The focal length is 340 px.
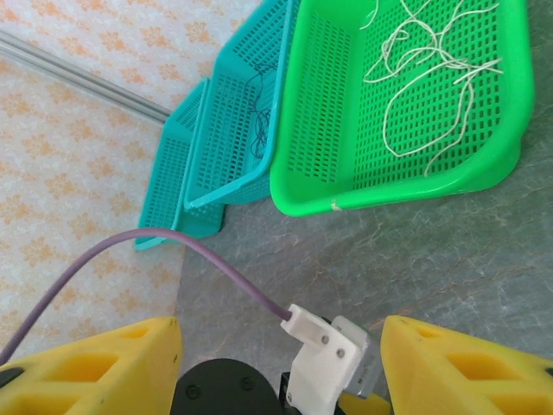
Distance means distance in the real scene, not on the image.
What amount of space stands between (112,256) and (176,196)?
200mm

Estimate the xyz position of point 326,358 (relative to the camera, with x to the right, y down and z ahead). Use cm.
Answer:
(3.2, 10.6, 23.2)

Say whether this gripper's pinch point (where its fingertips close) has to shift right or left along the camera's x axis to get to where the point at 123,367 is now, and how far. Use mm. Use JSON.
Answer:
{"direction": "left", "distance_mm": 31}

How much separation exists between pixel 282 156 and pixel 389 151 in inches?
4.93

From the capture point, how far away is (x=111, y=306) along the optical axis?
71.4cm

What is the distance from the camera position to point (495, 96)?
311mm

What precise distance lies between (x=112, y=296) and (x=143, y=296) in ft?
0.216

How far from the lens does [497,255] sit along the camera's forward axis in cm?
27.8

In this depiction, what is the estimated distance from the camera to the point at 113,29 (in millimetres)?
667

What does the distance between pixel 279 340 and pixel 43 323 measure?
1.585 ft

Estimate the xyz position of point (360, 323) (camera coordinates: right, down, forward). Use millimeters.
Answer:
(87, 128, 361)

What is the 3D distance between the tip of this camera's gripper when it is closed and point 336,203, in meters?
0.217

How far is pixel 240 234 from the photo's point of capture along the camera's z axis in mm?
613

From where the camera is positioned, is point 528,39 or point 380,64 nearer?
point 528,39

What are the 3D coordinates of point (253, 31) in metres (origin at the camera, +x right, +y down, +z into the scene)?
(-0.049, -0.320, 0.621)

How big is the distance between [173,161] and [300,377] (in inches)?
28.09

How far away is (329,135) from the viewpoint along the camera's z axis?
17.60 inches

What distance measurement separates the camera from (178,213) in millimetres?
585

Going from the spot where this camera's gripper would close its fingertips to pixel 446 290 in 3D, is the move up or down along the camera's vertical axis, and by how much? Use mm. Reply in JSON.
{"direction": "down", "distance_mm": 42}

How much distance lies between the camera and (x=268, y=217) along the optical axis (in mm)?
560

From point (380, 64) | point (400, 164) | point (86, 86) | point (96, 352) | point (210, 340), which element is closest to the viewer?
point (96, 352)

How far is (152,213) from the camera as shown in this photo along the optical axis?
80.0 centimetres

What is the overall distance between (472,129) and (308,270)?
0.252 m

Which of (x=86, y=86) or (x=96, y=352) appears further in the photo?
(x=86, y=86)

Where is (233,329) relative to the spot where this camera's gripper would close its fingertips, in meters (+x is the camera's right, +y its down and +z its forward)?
(-0.075, 0.167, 0.451)

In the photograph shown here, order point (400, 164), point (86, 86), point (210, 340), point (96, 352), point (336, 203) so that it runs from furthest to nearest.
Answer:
point (86, 86), point (210, 340), point (400, 164), point (336, 203), point (96, 352)

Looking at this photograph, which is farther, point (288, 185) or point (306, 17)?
point (306, 17)
